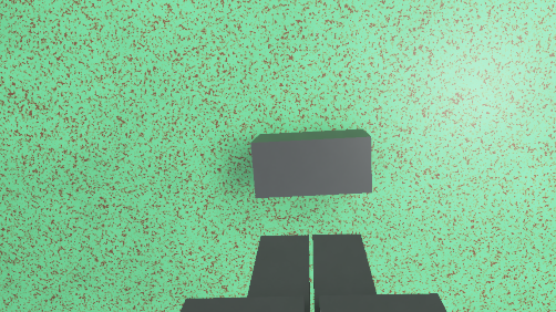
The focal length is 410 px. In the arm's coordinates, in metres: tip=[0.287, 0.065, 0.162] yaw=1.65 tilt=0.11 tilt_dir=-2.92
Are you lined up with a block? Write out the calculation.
Block: pixel (311, 163)
Going straight down, the gripper lands at: (312, 173)
Offset right in the picture ≈ 0.000 m
Offset up in the picture ≈ 0.005 m
Picture right, in the arm's axes = (cos(yaw), sin(yaw)) = (cos(1.65), sin(1.65)) = (-0.079, 0.997)
Picture up, in the arm's axes = (-sin(yaw), cos(yaw)) = (-0.997, -0.079)
Move = offset right × picture right + offset up × picture up = 0.000 × (-0.079, 0.997) + 0.005 × (-0.997, -0.079) = (-0.005, 0.000) m
New position = tip + move = (0.287, 0.065) + (-0.005, 0.000) = (0.282, 0.065) m
Length of the move = √((-0.005)² + 0.000²) = 0.005 m
Lined up (within 0.02 m)? 0.005 < 0.02, so yes
